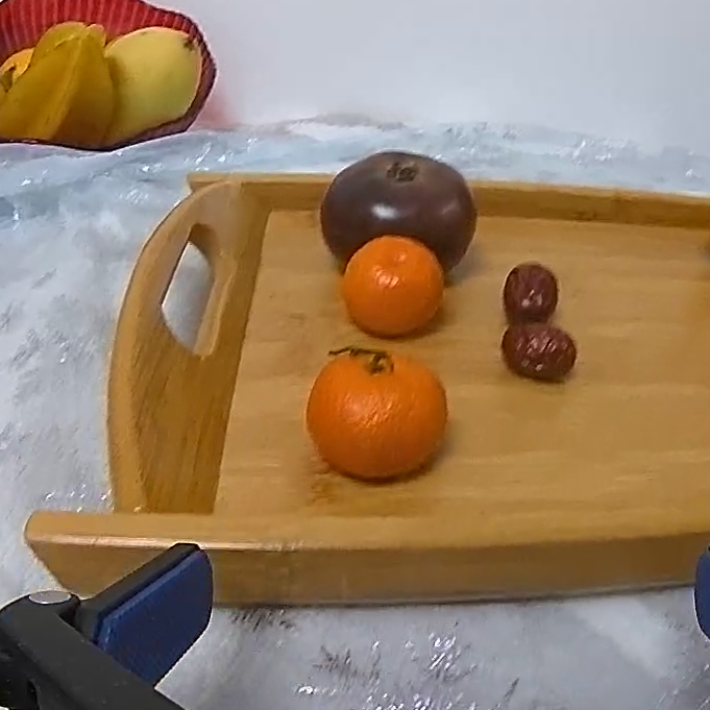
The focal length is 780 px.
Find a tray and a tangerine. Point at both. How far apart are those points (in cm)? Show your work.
Tray: at (605, 478), depth ≈ 22.9 cm
Tangerine: at (372, 407), depth ≈ 20.7 cm
Gap in the image plane ≈ 7.1 cm
Depth gap = 22.9 − 20.7 = 2.2 cm
Straight-line distance = √(gap in the image plane² + depth gap²) = √(7.1² + 2.2²) = 7.4 cm
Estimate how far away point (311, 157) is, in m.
0.487
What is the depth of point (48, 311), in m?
0.293
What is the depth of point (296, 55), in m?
0.667
